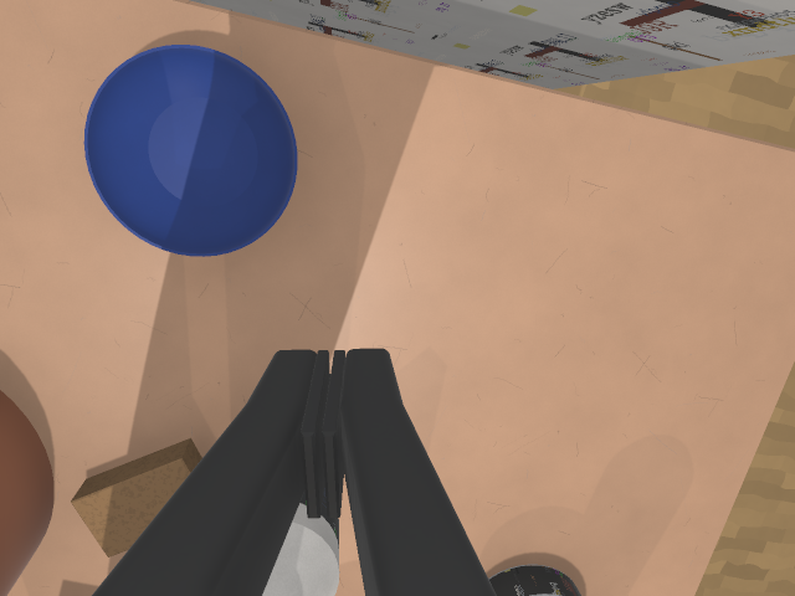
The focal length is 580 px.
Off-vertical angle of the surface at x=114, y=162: 44°
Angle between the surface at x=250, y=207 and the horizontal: 40°
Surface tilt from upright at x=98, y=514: 90°
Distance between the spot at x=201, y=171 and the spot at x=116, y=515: 7.9 inches
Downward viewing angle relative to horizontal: 72°
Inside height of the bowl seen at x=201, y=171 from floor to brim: 0.9 inches
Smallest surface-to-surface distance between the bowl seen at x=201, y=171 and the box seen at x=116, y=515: 4.7 inches
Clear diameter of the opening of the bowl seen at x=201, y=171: 3.7 inches
